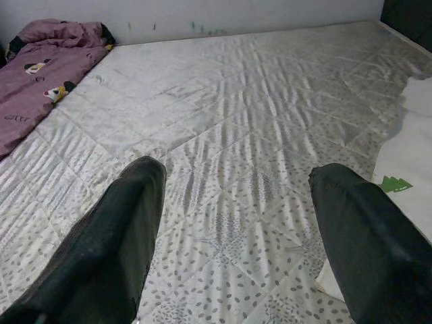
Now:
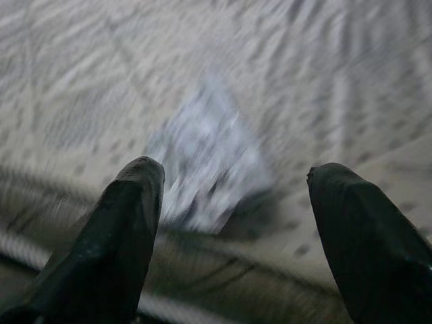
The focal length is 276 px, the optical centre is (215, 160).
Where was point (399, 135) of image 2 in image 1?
[248, 306]
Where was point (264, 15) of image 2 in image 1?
[169, 205]
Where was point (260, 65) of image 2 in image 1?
[171, 262]
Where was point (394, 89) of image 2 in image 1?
[246, 266]
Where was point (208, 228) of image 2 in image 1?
out of view
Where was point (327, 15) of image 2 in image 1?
[208, 197]
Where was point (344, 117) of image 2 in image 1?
[221, 299]
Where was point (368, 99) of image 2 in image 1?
[233, 279]
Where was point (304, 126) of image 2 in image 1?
[200, 313]
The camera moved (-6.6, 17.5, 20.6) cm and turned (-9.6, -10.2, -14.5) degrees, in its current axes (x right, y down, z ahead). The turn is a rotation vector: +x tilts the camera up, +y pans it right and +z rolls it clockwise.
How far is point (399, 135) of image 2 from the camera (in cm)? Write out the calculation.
Match in image 1: (248, 306)
Lens distortion: small
With the camera's turn undone = (248, 306) rotated by (9.6, 10.2, 14.5) degrees = (264, 264)
Disparity in x = 264 - 399 = -135 px
Pixels from centre = 264 - 215 = 49 px
Depth = (focal length · move right - pixels from centre · move ahead) / disparity = (276 · (-6.6) - 49 · 20.6) / (-135) = (-1821.6 - 1009.4) / (-135) = -2831 / (-135) = 21.0 cm
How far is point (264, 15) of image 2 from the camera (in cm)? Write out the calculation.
Match in image 1: (169, 205)
Lens distortion: small
With the camera's turn undone = (169, 205) rotated by (9.6, 10.2, 14.5) degrees = (215, 152)
Disparity in y = 152 - 15 = 137 px
Pixels from centre = 152 - 160 = -8 px
Depth = (focal length · move down - pixels from centre · move ahead) / disparity = (276 · 17.5 - (-8) · 20.6) / 137 = (4830 - (-164.8)) / 137 = 4994.8 / 137 = 36.5 cm
